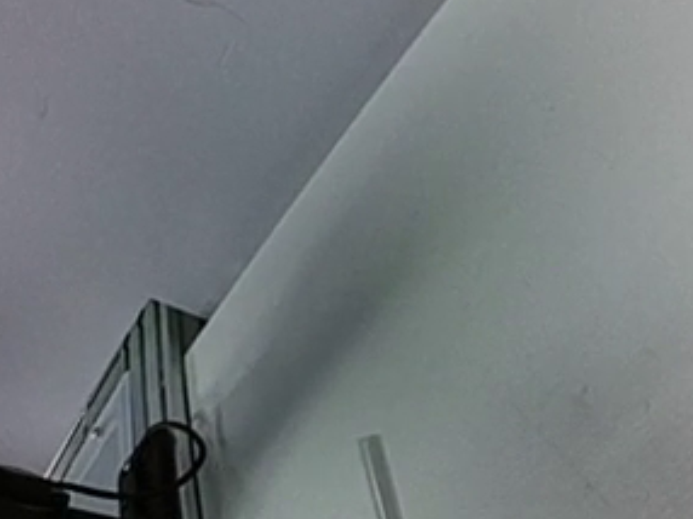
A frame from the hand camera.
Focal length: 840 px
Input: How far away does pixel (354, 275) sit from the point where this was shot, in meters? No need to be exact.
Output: The depth is 0.44 meters.
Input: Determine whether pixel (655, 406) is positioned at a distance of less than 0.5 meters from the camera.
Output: Yes.
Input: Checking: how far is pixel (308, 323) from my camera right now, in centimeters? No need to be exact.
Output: It's about 47 centimeters away.
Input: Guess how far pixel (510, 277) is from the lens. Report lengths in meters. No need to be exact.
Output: Depth: 0.34 meters.
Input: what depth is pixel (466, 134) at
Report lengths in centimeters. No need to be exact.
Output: Its depth is about 40 centimeters.
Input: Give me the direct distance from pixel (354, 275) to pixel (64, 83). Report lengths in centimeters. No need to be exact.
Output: It comes to 21 centimeters.
